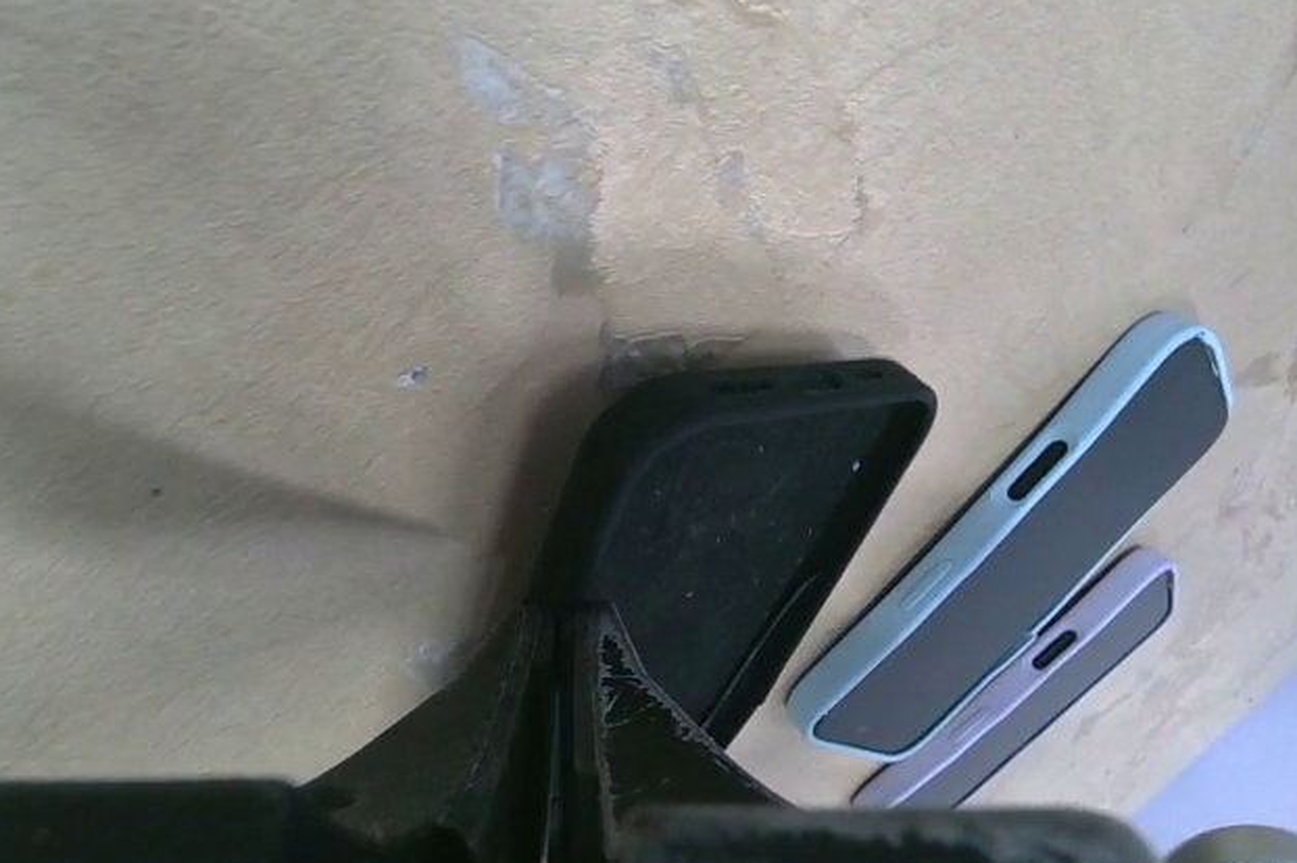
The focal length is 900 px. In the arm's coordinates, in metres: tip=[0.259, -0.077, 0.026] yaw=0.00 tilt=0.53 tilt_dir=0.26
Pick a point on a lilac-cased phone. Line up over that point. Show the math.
Lilac-cased phone: at (1047, 666)
Where the gripper would land: (514, 543)
Offset right in the picture ≈ 0.199 m
Offset up in the picture ≈ -0.149 m
Picture right, in the arm's axes = (cos(yaw), sin(yaw)) = (cos(0.00), sin(0.00)) = (1.000, 0.000)
Picture up, in the arm's axes = (-sin(yaw), cos(yaw)) = (0.000, 1.000)
Move = offset right · picture right + offset up · picture up = 0.199 · (1.000, 0.000) + (-0.149) · (0.000, 1.000) = (0.199, -0.149) m
New position = tip + move = (0.259, -0.077) + (0.199, -0.149) = (0.458, -0.226) m
Length of the move = √(0.199² + (-0.149)²) = 0.249 m
Lined up already (within 0.02 m)? 0.249 ≥ 0.02, so no
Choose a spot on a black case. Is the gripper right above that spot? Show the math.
Black case: at (737, 499)
Where the gripper would land: (514, 543)
Offset right in the picture ≈ 0.040 m
Offset up in the picture ≈ 0.003 m
Picture right, in the arm's axes = (cos(yaw), sin(yaw)) = (cos(0.00), sin(0.00)) = (1.000, 0.000)
Picture up, in the arm's axes = (-sin(yaw), cos(yaw)) = (0.000, 1.000)
Move = offset right · picture right + offset up · picture up = 0.040 · (1.000, 0.000) + 0.003 · (0.000, 1.000) = (0.040, 0.003) m
New position = tip + move = (0.259, -0.077) + (0.040, 0.003) = (0.299, -0.074) m
Length of the move = √(0.040² + 0.003²) = 0.040 m
Lined up (within 0.02 m)? 0.040 ≥ 0.02, so no
